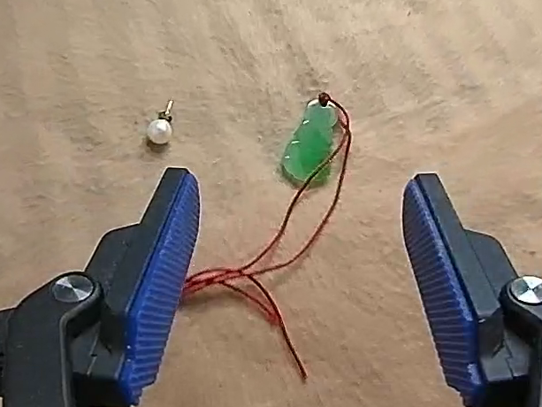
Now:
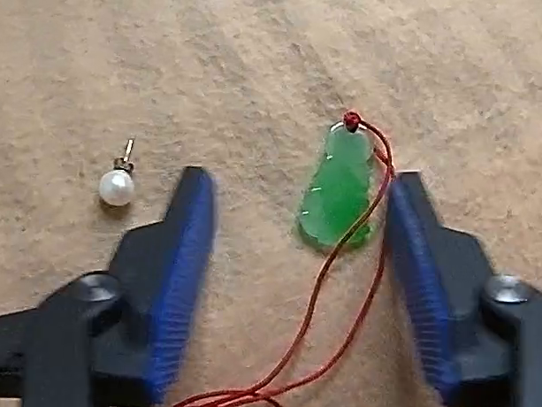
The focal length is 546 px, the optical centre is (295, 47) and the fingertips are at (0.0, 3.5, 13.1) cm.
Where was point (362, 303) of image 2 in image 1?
[320, 221]
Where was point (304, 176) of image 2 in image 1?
[288, 134]
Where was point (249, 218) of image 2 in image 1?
[249, 157]
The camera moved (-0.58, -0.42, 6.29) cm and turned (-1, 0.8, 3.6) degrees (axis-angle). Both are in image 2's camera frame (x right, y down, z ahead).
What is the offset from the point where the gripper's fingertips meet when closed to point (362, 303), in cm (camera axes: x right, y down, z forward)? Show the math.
Same point in image 1: (320, 221)
Lens distortion: too large to triangulate
Depth by eye ≈ 11.5 cm
Right of the camera ≈ 1.5 cm
Down from the camera ≈ 5.9 cm
Offset = (right, down, depth) − fingertips = (1.5, 5.9, 11.5) − (0.0, 3.5, 13.1) = (1.5, 2.4, -1.6) cm
Between the fingers? no
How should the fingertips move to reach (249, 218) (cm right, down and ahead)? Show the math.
Same point in image 1: (249, 157)
Lens distortion: small
With the camera's turn undone = (249, 157) rotated by (1, -0.8, -3.6) degrees = (248, 150)
Shift in y = 150 − 218 = -68 px
Pixels from centre = 150 − 47 = 103 px
Depth = (focal length × move down − pixels from centre × move ahead) ÷ shift = (546 × (-0.42) − 103 × 6.29) ÷ (-68) = (-229.32 − 647.87) ÷ (-68) = -877.19 ÷ (-68) = 12.9 cm
Right of the camera ≈ -1.1 cm
Down from the camera ≈ 4.2 cm
Offset = (right, down, depth) − fingertips = (-1.1, 4.2, 12.9) − (0.0, 3.5, 13.1) = (-1.1, 0.7, -0.2) cm
Between the fingers? yes
